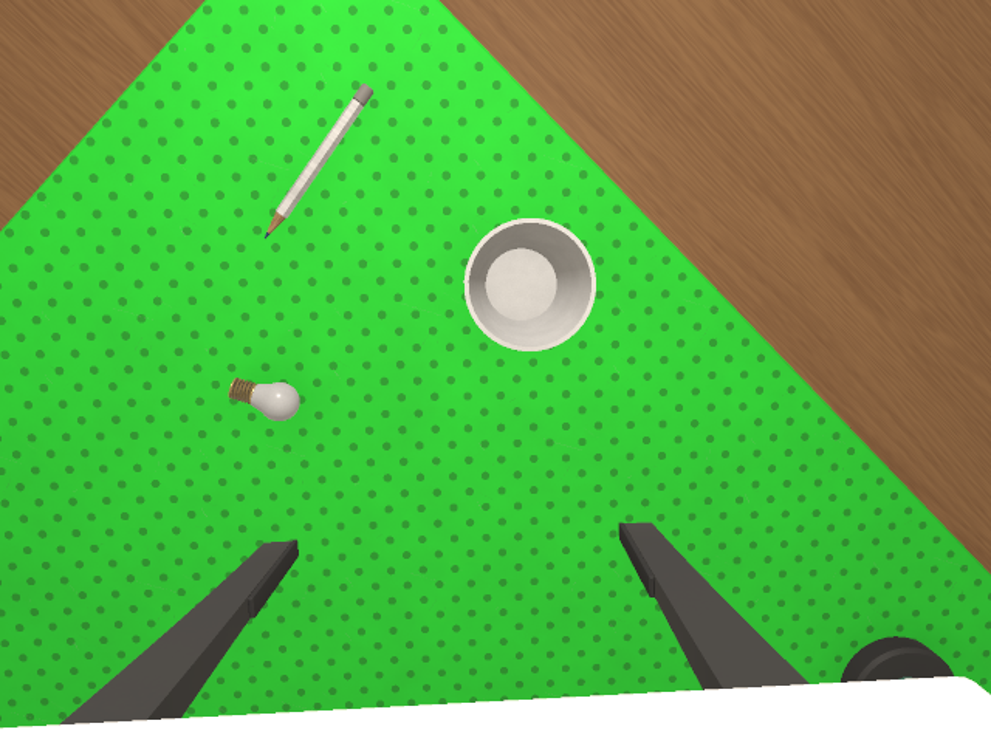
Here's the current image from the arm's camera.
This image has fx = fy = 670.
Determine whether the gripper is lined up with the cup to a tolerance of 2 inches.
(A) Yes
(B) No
B
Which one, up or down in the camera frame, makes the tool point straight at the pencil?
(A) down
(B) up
B
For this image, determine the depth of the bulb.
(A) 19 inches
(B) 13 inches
A
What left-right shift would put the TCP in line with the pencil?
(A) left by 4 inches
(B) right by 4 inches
A
